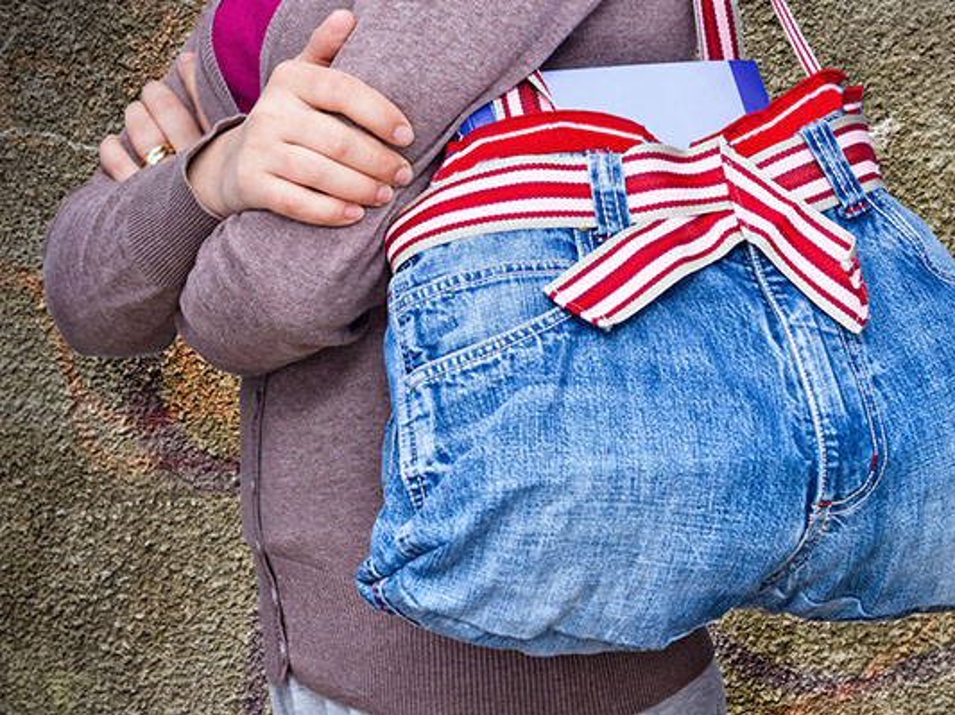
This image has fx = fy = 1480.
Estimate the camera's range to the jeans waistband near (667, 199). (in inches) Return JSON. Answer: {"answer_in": 34.5}
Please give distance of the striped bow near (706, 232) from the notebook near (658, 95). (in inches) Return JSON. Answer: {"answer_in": 4.2}
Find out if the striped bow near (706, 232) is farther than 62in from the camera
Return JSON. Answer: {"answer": false}
